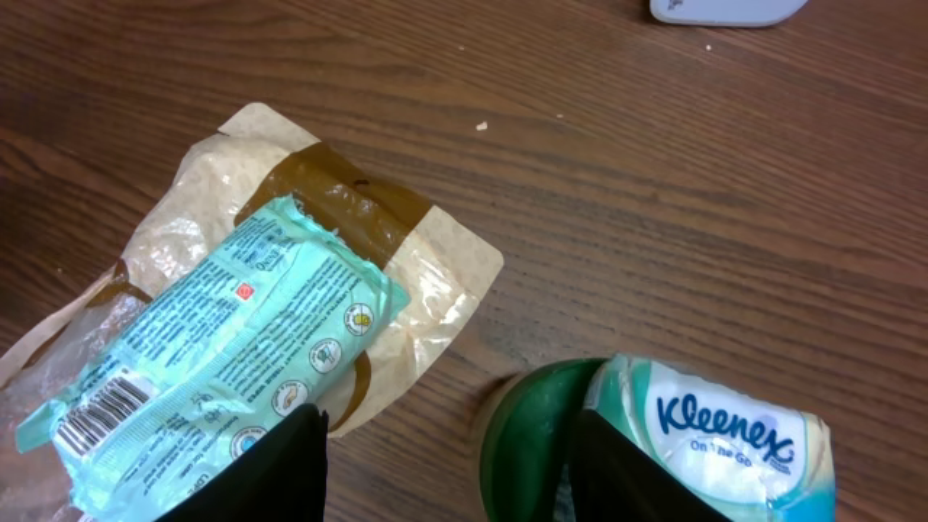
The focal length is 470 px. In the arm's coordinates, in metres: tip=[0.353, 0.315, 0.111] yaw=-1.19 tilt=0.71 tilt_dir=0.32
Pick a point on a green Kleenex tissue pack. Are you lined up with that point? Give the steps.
Green Kleenex tissue pack: pixel (250, 335)
Going straight down, the gripper lands at: (444, 411)
Offset right in the picture ≈ -0.074 m
Offset up in the picture ≈ 0.027 m
Picture right, in the arm's axes = (cos(yaw), sin(yaw)) = (cos(-1.19), sin(-1.19)) = (0.372, -0.928)
Picture up, in the arm's axes = (-sin(yaw), cos(yaw)) = (0.928, 0.372)
Move = offset right · picture right + offset up · picture up = -0.074 · (0.372, -0.928) + 0.027 · (0.928, 0.372) = (-0.002, 0.079) m
Goal = tip + move = (0.353, 0.315) + (-0.002, 0.079) = (0.351, 0.394) m
Distance to move = √((-0.002)² + 0.079²) = 0.079 m
Lined up (within 0.02 m)? 0.079 ≥ 0.02, so no
